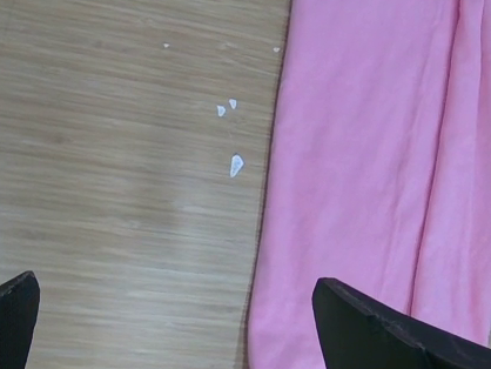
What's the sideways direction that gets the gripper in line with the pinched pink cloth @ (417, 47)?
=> right
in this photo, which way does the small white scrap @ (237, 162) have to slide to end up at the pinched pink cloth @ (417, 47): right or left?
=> right
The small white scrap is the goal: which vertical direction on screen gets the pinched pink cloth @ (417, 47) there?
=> down
